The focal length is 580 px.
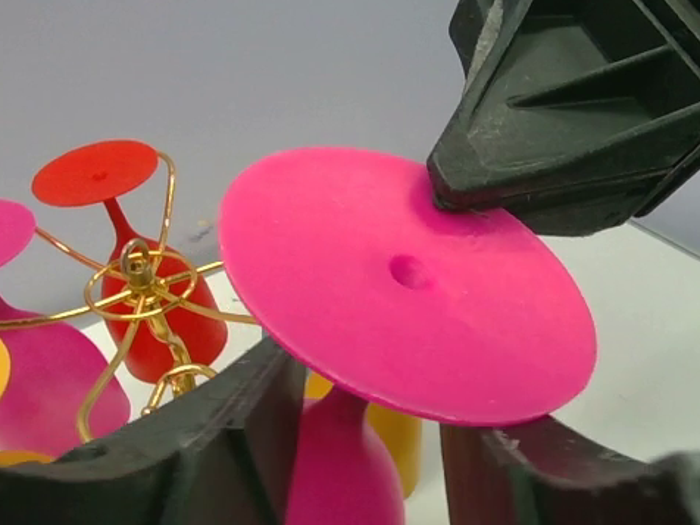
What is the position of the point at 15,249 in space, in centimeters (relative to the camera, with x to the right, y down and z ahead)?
(-17.0, -0.7, 30.2)

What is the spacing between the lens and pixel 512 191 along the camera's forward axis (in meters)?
0.13

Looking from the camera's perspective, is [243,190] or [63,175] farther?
[63,175]

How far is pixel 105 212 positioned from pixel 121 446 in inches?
28.48

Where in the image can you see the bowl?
(337, 511)

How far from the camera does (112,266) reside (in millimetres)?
330

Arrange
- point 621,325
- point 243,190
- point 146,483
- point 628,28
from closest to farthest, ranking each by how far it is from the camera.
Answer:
1. point 146,483
2. point 243,190
3. point 628,28
4. point 621,325

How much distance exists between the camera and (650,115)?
15.1 centimetres

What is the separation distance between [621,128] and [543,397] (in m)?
0.09

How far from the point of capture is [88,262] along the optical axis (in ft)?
1.09

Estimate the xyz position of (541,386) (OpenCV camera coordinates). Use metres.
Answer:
(0.032, 0.021, 0.095)

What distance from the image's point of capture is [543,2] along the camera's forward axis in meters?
0.16

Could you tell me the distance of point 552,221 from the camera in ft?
0.51

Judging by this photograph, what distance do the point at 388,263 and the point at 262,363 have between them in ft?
0.11

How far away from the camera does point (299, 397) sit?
0.14 meters

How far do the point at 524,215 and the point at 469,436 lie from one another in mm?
76

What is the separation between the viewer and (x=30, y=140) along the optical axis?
649mm

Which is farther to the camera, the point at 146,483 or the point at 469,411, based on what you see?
the point at 469,411
